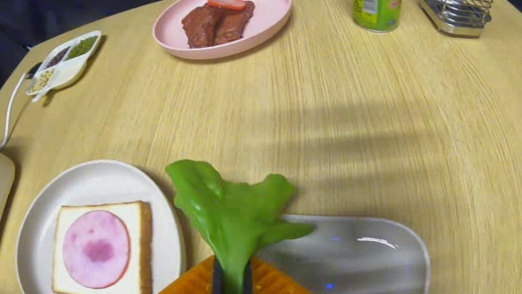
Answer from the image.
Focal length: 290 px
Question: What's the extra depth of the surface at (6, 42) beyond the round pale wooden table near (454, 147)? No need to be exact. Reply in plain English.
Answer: About 46 cm further away.

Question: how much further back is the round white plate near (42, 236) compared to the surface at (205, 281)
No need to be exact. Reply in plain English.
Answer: Depth difference is 10 cm.

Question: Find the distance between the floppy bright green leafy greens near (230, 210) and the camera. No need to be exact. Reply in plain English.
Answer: Looks like 16 cm.

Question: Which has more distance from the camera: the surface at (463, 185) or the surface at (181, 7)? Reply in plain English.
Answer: Farther: the surface at (181, 7)

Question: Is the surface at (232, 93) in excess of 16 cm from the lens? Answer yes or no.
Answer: yes

